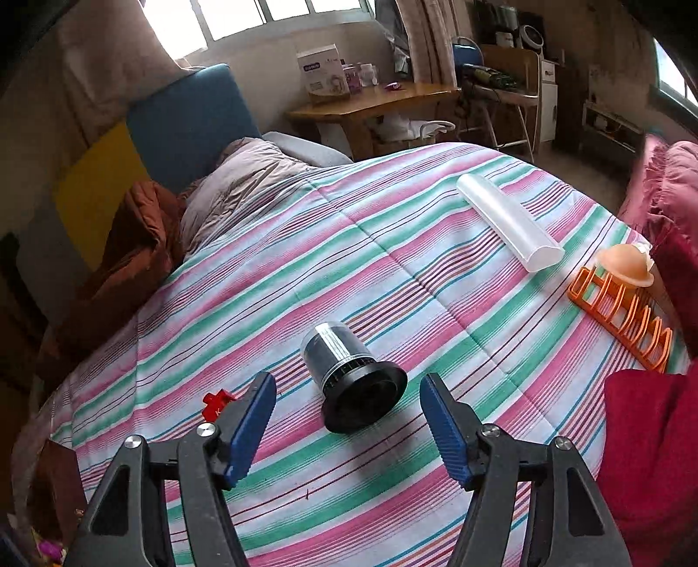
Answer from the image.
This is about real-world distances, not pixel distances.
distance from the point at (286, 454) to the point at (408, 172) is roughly 38 cm
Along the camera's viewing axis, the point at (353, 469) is 16 cm out.
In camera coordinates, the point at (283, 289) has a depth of 27 cm.
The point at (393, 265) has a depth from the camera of 26 cm.
